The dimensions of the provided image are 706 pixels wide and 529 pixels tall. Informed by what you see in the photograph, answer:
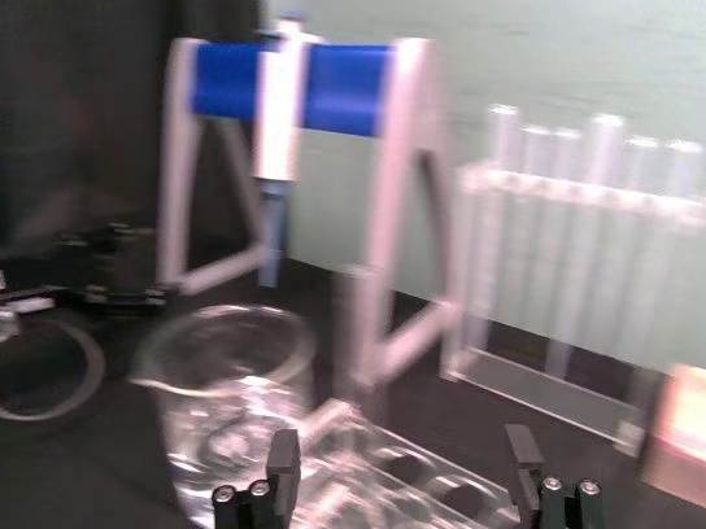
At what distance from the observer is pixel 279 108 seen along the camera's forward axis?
16.73 inches

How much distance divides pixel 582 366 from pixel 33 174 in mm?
777

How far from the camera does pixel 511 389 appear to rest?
1.418 feet

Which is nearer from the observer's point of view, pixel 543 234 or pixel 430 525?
pixel 430 525

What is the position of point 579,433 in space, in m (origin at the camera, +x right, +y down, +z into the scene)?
(0.175, 0.131, 0.385)

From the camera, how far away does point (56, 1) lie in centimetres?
71.3

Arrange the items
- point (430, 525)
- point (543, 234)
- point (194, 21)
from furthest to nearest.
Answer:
point (194, 21) → point (543, 234) → point (430, 525)

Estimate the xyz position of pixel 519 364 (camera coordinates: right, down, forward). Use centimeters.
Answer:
(15.5, 9.3, 46.8)

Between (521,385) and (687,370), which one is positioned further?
(521,385)

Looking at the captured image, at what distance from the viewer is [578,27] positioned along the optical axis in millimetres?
651

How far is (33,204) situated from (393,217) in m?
0.634

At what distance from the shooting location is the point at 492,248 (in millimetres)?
403

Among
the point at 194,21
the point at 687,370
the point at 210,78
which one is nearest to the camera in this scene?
the point at 687,370

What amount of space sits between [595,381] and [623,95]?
397 millimetres

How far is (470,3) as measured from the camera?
71.8cm

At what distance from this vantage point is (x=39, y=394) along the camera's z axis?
0.439 m

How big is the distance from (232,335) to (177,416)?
0.075 m

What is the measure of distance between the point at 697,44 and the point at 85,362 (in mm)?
743

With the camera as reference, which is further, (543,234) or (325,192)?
(325,192)

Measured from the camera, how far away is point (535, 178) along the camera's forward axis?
365 millimetres

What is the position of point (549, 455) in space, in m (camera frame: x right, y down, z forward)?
(0.145, 0.141, 0.367)

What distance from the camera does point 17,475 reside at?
0.360 metres

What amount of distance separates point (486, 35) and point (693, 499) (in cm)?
62.2
